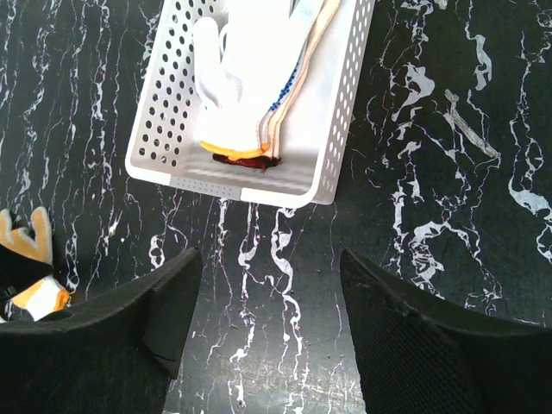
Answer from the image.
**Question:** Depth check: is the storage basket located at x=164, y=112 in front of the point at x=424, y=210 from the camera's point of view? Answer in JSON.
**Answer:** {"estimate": false}

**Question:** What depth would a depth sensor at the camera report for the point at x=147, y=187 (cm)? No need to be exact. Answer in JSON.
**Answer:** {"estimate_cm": 44}

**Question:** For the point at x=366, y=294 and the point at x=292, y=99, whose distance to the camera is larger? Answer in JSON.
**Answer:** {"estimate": "point at x=292, y=99"}

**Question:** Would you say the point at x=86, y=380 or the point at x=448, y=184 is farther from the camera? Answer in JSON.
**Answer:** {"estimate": "point at x=448, y=184"}

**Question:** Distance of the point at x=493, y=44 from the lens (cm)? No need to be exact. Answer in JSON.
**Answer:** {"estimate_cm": 29}

